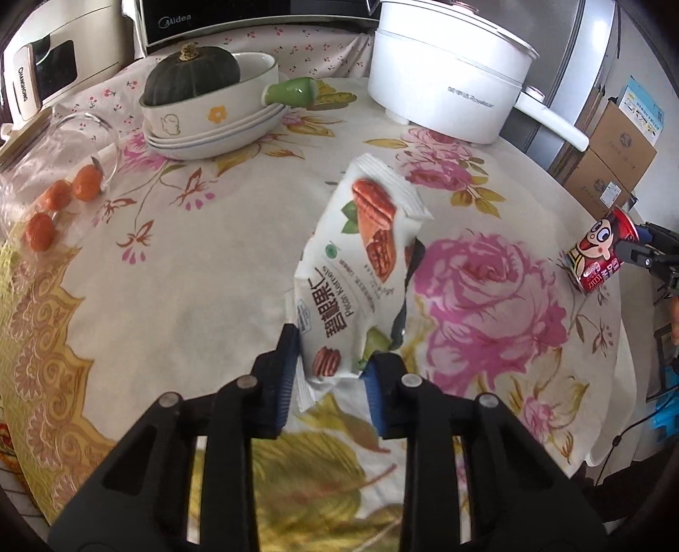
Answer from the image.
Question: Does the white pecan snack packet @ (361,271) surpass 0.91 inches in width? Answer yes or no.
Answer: yes

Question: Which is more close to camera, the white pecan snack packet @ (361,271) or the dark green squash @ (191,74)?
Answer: the white pecan snack packet

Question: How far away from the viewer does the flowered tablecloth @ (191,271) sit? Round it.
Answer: 6 inches

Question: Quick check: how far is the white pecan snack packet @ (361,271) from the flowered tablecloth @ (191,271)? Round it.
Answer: 5 inches

